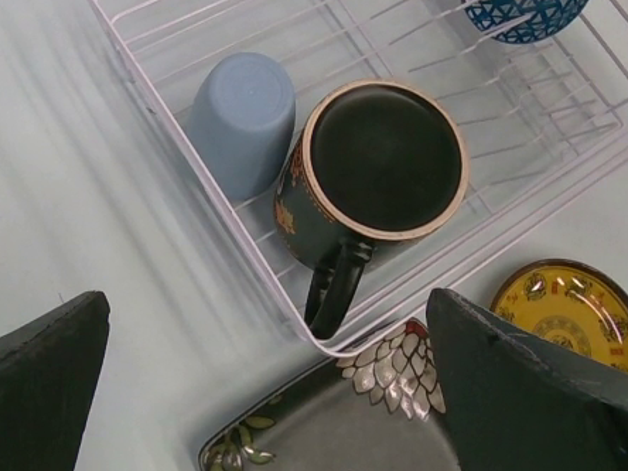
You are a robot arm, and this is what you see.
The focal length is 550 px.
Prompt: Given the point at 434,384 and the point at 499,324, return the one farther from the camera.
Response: the point at 434,384

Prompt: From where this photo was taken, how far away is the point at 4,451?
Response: 0.090 m

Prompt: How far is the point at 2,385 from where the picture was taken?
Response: 0.089 m

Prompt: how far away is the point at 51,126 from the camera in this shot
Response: 0.412 m

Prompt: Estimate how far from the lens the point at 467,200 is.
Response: 0.483 m

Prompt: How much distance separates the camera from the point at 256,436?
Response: 0.374 m

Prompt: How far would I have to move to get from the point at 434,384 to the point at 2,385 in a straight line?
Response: 0.367 m

